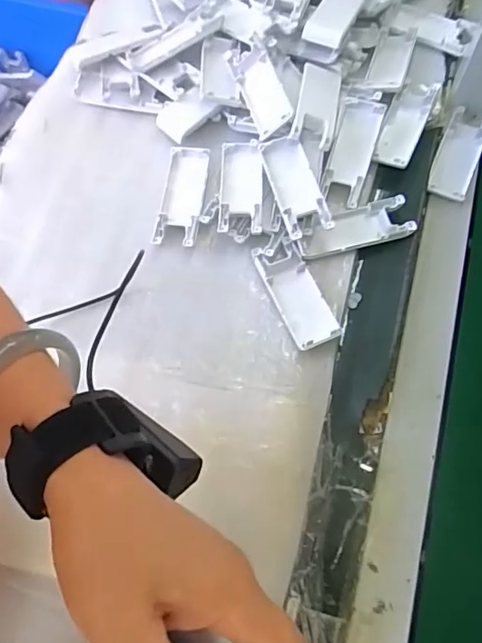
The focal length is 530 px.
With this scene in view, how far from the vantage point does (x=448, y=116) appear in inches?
21.36

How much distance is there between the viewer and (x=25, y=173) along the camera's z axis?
523mm

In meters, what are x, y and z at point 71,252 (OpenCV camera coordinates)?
(-0.156, -0.064, 0.489)

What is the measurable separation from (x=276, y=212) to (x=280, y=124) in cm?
8.4

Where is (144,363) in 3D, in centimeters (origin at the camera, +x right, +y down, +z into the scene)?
(-8.0, 3.5, 44.0)

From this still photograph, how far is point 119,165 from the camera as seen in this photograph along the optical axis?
0.523 meters

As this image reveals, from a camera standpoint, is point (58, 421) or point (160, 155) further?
point (160, 155)

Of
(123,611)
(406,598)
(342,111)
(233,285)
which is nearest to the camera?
(123,611)

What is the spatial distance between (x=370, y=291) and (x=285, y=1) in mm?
306

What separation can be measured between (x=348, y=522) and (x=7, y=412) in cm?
26.5

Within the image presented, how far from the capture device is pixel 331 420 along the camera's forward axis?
434 mm

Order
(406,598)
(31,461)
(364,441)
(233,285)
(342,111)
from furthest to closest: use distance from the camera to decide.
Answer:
1. (342,111)
2. (233,285)
3. (364,441)
4. (406,598)
5. (31,461)

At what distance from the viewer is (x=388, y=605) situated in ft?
1.237

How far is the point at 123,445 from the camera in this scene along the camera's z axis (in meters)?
0.236

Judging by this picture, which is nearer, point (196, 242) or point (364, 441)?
point (364, 441)

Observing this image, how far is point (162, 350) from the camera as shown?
0.447 metres

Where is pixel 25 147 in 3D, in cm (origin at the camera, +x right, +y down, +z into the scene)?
(-21.6, -17.4, 53.2)

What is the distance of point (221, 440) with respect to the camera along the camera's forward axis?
0.414 m

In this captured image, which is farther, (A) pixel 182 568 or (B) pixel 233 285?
(B) pixel 233 285

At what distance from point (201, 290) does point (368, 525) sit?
0.774ft

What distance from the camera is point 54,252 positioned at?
1.604ft

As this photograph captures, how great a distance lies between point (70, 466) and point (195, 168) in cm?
36.4

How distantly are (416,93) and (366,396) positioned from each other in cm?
33.0
